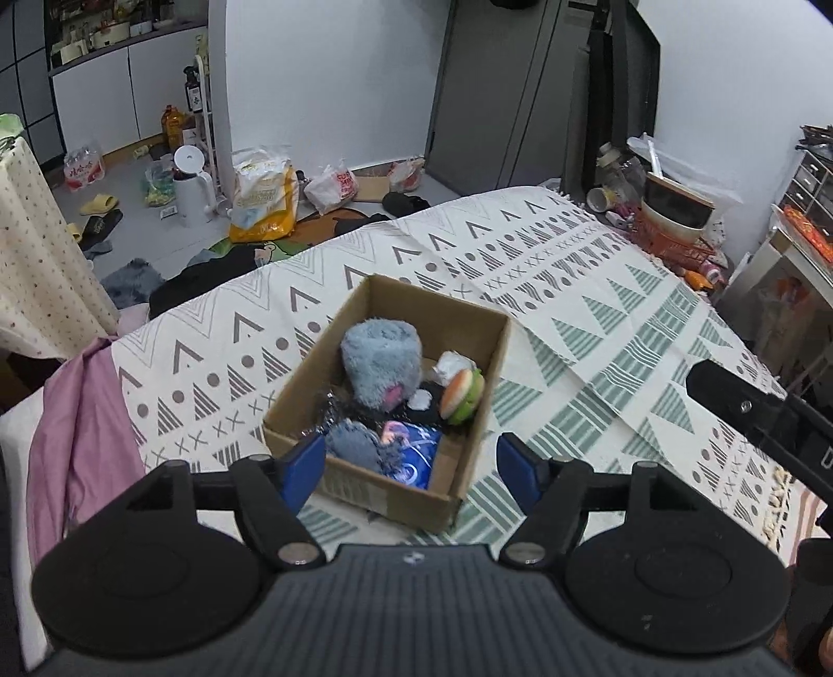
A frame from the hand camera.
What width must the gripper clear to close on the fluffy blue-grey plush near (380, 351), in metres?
That'd be about 0.068 metres.
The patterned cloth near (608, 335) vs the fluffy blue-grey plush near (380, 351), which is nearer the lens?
The fluffy blue-grey plush sits closer.
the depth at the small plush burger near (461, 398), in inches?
Around 13.0 inches.
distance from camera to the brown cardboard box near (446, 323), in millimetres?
That's 386 millimetres.
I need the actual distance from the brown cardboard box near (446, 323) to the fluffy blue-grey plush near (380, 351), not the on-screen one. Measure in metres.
0.086 metres or so.
